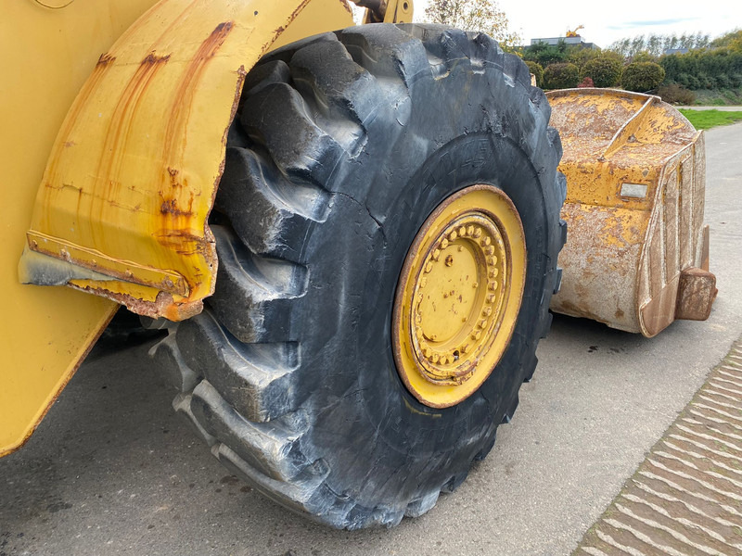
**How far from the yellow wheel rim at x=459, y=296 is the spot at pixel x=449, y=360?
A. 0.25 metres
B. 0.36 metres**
A. 0.25 metres

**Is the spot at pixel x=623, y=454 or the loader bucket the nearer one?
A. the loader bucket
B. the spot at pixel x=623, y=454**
B. the spot at pixel x=623, y=454

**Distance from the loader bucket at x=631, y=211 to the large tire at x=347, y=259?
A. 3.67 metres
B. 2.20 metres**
B. 2.20 metres

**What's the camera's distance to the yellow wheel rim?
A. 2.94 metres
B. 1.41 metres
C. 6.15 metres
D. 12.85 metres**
A. 2.94 metres

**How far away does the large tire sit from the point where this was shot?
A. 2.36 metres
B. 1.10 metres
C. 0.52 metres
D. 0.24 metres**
A. 2.36 metres

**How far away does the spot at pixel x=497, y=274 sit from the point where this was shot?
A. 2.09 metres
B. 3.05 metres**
B. 3.05 metres

